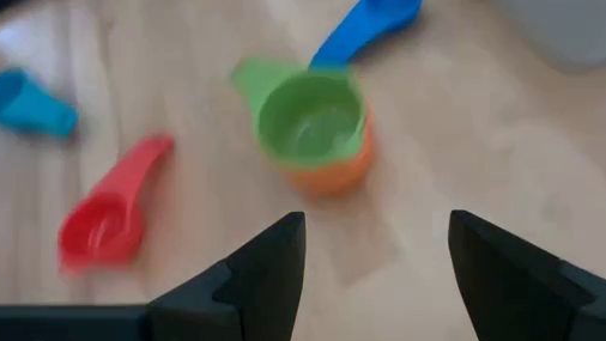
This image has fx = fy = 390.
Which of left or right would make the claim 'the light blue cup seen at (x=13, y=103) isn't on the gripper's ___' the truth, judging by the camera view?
right
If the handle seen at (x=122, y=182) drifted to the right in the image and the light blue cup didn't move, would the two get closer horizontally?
no
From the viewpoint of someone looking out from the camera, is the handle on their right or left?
left
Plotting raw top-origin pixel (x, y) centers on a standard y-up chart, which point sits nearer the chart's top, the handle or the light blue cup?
the handle
